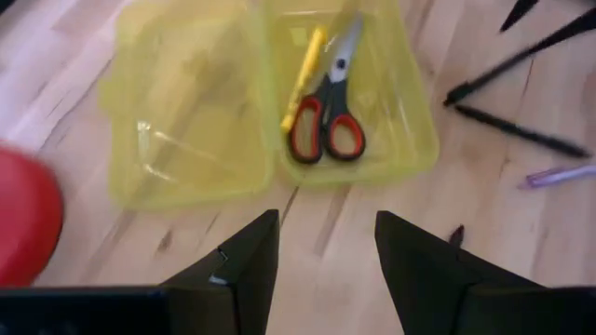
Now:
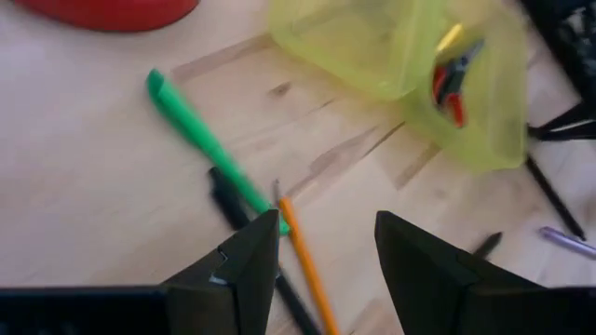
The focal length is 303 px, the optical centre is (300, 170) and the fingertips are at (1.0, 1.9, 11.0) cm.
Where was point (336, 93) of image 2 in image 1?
[217, 208]
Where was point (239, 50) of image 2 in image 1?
[114, 236]
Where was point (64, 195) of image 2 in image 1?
out of view
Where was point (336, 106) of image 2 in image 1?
[222, 220]
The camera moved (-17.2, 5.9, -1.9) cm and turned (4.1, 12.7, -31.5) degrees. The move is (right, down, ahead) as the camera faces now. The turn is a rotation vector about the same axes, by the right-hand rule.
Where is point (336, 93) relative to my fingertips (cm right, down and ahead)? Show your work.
Match in image 1: (217, 208)
Lens distortion: small
Without the rotation = (217, 208) rotated by (-4.1, -12.7, 31.5) degrees = (126, 160)
Parallax in x = 126 - 336 = -210 px
Pixels from centre = 126 - 300 = -174 px
Depth = (focal length * move right - pixels from centre * move ahead) / parallax = (303 * (-17.2) - (-174) * (-1.9)) / (-210) = (-5211.6 - 330.6) / (-210) = -5542.2 / (-210) = 26.4 cm
Right of the camera = (x - centre x) * depth / focal length = (336 - 300) * 26.4 / 303 = 3.1 cm
Down from the camera = (y - centre y) * depth / focal length = (93 - 170) * 26.4 / 303 = -6.7 cm
From the fingertips = (right, down, depth) - fingertips = (3.1, -6.7, 26.4) - (1.0, 1.9, 11.0) = (2.1, -8.6, 15.4) cm
If I closed now, would that point be between the fingertips? no
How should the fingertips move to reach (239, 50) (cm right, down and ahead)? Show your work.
Match in image 1: (114, 236)
Lens distortion: small
Without the rotation = (114, 236) rotated by (-4.1, -12.7, 31.5) degrees = (-10, 123)
Parallax in x = -10 - 239 = -249 px
Pixels from centre = -10 - 300 = -310 px
Depth = (focal length * move right - pixels from centre * move ahead) / parallax = (303 * (-17.2) - (-310) * (-1.9)) / (-249) = (-5211.6 - 589) / (-249) = -5800.6 / (-249) = 23.3 cm
Right of the camera = (x - centre x) * depth / focal length = (239 - 300) * 23.3 / 303 = -4.7 cm
Down from the camera = (y - centre y) * depth / focal length = (50 - 170) * 23.3 / 303 = -9.2 cm
From the fingertips = (right, down, depth) - fingertips = (-4.7, -9.2, 23.3) - (1.0, 1.9, 11.0) = (-5.7, -11.1, 12.3) cm
If I closed now, would that point be between the fingertips? no
